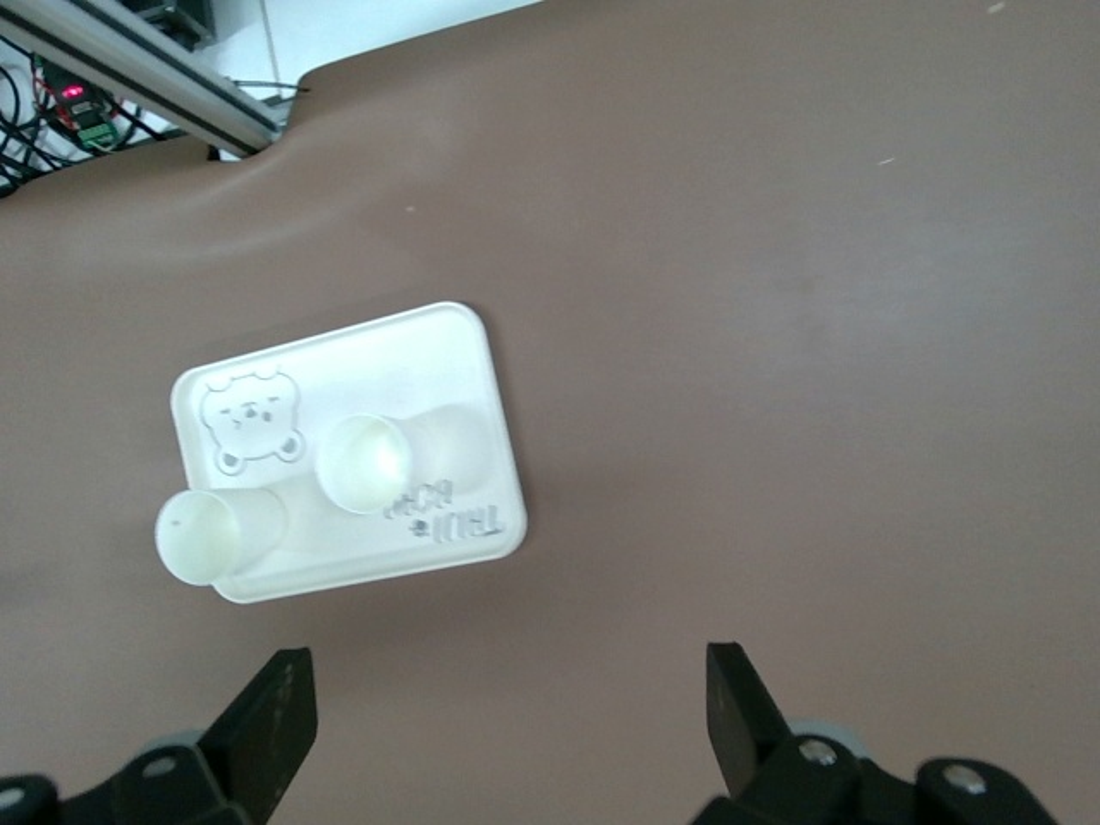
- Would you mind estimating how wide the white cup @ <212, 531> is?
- around 6.6 centimetres
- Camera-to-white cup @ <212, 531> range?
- around 50.5 centimetres
